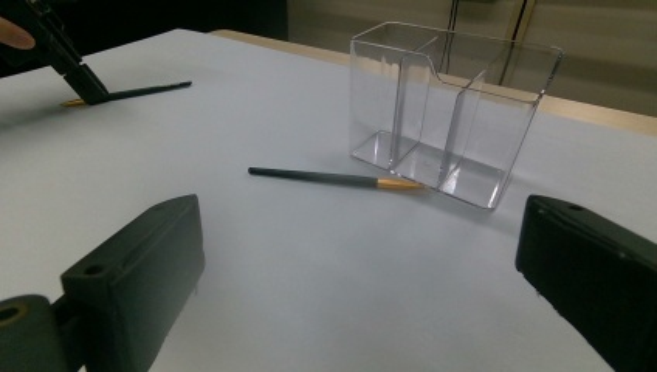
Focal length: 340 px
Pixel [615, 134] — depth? Approx. 12.5 inches.
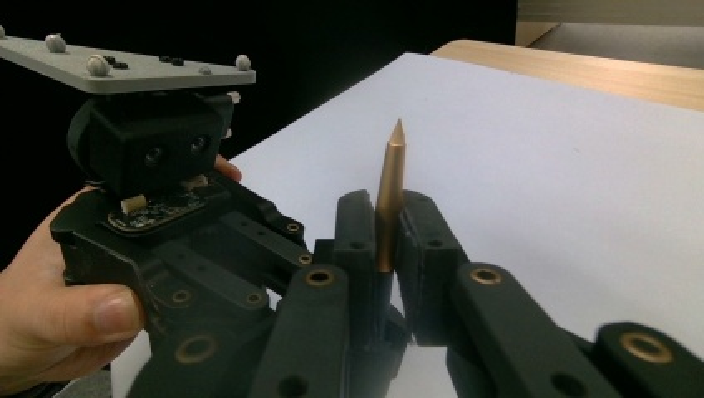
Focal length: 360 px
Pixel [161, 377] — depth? Approx. 1.9 inches.
